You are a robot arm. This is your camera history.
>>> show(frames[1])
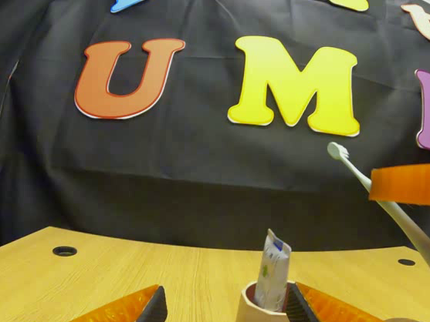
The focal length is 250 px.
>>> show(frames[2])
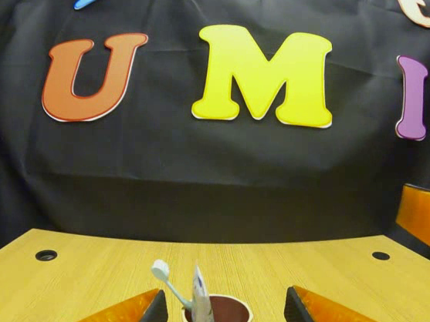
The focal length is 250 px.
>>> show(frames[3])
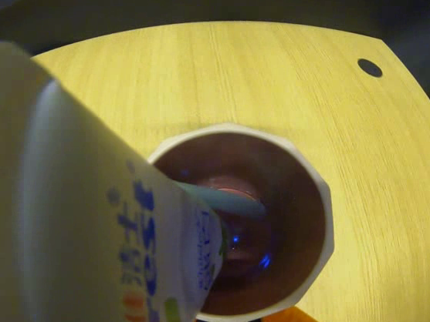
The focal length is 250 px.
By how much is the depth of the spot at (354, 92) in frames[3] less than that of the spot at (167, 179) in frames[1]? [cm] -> 20.2cm
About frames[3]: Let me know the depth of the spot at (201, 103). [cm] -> 33.3cm
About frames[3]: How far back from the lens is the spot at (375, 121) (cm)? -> 33.4cm
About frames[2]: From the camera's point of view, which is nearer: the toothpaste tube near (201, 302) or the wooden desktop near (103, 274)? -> the toothpaste tube
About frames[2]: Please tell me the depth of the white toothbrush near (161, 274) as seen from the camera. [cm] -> 18.7cm
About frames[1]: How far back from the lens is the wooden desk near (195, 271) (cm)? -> 41.1cm
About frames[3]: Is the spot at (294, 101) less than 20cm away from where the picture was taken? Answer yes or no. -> no
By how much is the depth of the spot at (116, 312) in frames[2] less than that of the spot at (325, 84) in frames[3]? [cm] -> 25.7cm
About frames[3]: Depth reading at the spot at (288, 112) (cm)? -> 33.3cm
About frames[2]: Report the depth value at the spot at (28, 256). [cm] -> 39.2cm
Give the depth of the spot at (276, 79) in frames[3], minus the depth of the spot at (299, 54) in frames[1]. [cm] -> -23.2cm
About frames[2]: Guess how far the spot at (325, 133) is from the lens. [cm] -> 56.4cm
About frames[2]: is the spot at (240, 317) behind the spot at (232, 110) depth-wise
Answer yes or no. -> no
